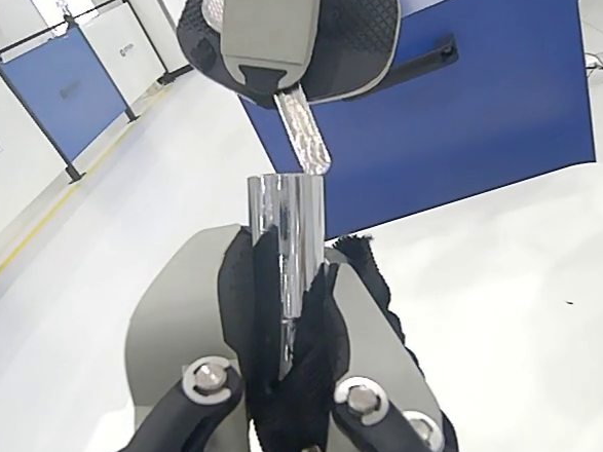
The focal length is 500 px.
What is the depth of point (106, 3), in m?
5.328
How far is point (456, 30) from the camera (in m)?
0.551
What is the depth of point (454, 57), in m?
0.552
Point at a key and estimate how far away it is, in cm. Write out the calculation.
Position in the image: (305, 135)
Edges: (287, 93), (321, 175)
Span in pixels = sqrt((321 - 287)^2 + (175 - 93)^2) = 89 px
Physical span: about 2.3 cm
Depth = focal length * physical span / span in pixels = 500 * 2.3 / 89 = 12.9 cm
